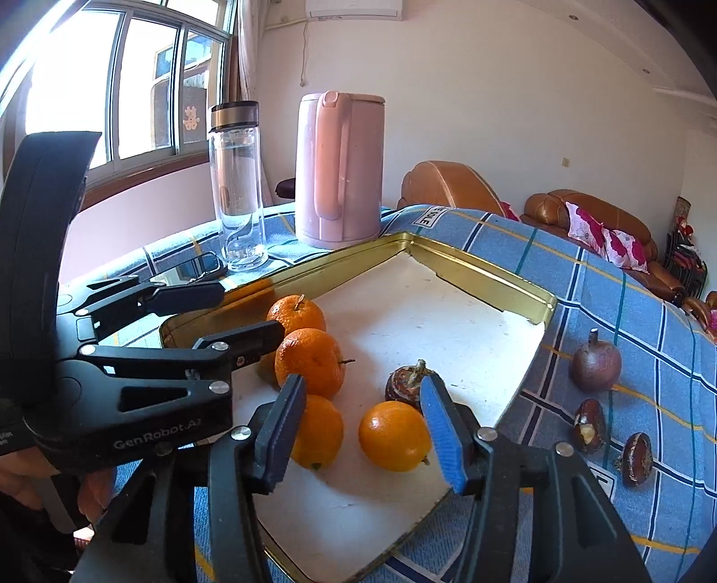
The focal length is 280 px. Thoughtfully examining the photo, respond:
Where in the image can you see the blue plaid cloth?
[628, 305]

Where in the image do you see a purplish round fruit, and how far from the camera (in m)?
(595, 364), 0.166 m

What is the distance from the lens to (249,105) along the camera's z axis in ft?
0.76

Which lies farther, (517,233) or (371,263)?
(517,233)

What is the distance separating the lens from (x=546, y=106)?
1589 millimetres

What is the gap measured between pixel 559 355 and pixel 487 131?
247.6 cm

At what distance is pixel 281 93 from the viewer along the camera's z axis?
5.855 feet

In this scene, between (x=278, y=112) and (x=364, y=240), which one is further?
(x=278, y=112)

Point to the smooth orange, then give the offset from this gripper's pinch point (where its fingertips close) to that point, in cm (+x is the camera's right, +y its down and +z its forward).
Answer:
(395, 436), offset (1.5, 2.6, -0.4)

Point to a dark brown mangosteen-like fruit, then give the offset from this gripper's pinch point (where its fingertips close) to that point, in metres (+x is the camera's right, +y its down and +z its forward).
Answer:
(406, 384), offset (0.026, 0.010, 0.034)

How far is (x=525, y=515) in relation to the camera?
10.5 cm

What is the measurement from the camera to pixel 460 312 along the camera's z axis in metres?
0.26

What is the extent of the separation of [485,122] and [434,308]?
2471 mm

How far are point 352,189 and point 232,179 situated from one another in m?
0.16

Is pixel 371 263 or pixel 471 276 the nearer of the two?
pixel 471 276

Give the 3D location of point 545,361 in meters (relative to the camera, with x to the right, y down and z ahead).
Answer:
(0.174, 0.050, 0.216)

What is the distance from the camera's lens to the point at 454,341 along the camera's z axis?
22.9cm

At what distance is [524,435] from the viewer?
0.15 meters

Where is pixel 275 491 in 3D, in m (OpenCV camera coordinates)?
(-0.046, 0.098, 0.118)

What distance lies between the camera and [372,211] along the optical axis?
392mm

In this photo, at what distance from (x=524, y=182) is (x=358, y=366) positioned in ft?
8.91
